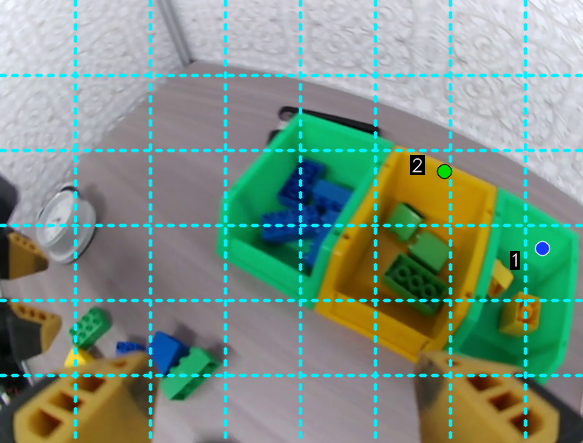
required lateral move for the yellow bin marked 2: Right
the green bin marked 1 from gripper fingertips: 0.320 m
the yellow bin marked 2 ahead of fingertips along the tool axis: 0.207 m
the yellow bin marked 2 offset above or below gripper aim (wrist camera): 0.007 m up
